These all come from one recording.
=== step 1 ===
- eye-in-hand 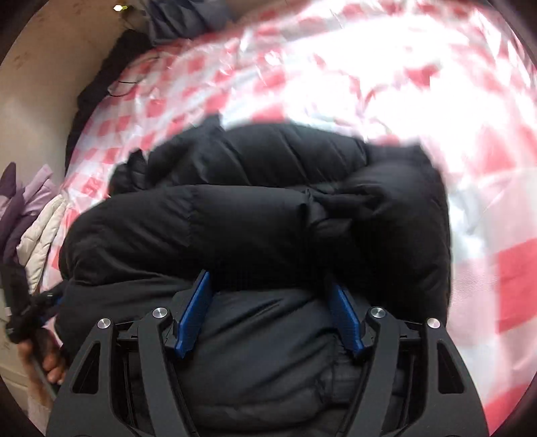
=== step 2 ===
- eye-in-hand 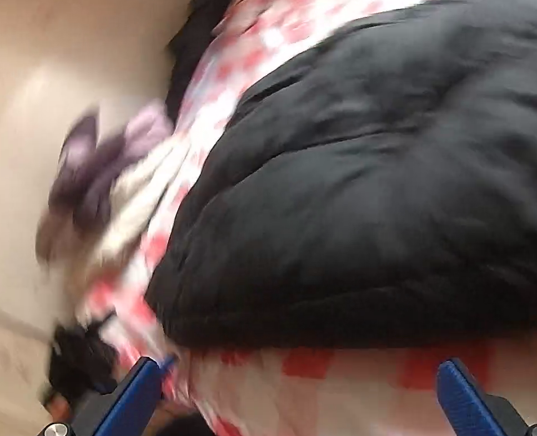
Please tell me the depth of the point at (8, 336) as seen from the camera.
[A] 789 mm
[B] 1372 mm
[A] 789 mm

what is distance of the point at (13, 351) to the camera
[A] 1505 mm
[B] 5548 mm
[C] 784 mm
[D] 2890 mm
[C] 784 mm

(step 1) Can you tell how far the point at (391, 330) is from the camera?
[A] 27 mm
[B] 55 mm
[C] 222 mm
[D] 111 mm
[B] 55 mm

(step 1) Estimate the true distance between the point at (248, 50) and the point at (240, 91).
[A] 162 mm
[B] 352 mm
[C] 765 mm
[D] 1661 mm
[A] 162 mm

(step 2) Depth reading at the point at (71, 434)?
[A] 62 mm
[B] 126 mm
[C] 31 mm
[A] 62 mm

